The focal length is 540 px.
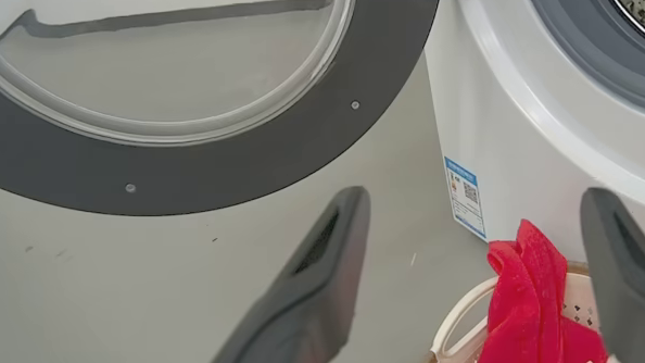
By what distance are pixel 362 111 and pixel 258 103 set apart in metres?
0.097

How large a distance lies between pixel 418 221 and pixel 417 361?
258 millimetres

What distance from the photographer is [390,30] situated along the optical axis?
0.498 m

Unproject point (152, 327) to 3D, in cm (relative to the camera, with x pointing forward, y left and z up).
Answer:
(81.3, 22.3, -19.8)

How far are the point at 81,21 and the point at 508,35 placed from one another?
35.7 cm

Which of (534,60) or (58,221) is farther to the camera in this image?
(58,221)

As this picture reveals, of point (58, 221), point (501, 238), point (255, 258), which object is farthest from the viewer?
point (58, 221)

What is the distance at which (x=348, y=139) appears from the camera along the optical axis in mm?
542

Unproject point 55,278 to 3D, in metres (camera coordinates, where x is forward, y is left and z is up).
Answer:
(0.961, 0.404, -0.150)

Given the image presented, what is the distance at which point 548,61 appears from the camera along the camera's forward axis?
0.465m

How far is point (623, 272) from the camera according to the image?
0.076m

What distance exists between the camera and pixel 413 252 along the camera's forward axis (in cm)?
78.6

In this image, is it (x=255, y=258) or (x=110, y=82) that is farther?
(x=255, y=258)

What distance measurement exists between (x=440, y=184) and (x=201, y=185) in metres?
0.480

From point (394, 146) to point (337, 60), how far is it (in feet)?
1.841

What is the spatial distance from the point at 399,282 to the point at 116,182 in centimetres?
39.2

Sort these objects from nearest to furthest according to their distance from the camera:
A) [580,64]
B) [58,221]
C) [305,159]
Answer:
[580,64], [305,159], [58,221]

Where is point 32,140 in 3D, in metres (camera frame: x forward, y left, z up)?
(0.471, 0.216, 0.032)

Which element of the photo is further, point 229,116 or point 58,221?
point 58,221

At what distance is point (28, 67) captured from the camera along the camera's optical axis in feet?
1.463

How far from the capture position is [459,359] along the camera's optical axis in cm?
47.7

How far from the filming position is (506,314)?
18.53 inches

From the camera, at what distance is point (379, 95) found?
1.727 feet
